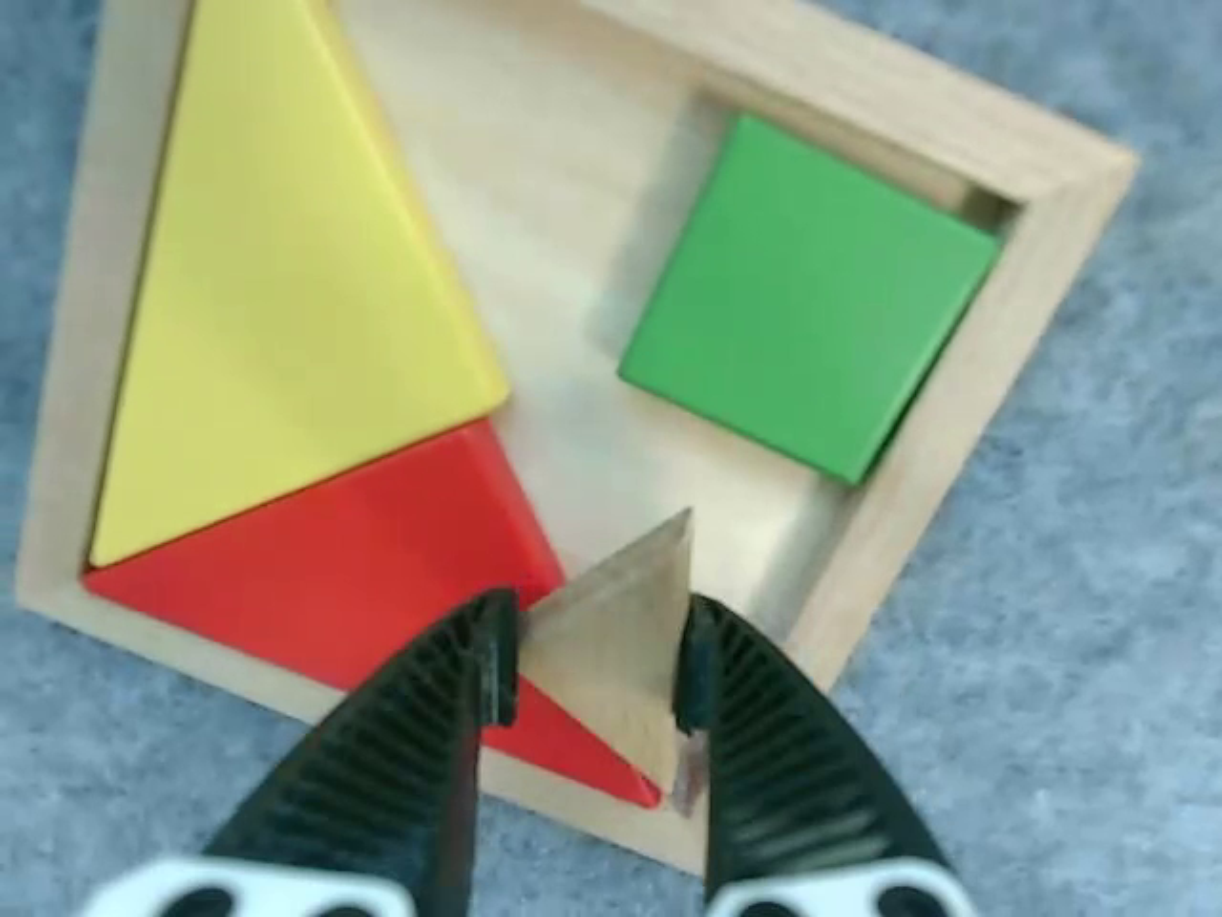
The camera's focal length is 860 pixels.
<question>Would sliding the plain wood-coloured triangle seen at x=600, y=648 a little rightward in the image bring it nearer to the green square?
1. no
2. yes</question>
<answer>2</answer>
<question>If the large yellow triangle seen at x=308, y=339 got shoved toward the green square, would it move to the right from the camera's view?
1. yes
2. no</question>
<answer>1</answer>
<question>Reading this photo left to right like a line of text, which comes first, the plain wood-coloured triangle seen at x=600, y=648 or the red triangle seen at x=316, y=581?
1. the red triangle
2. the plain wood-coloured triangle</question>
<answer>1</answer>
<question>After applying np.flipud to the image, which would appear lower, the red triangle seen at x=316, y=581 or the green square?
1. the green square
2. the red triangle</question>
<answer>1</answer>
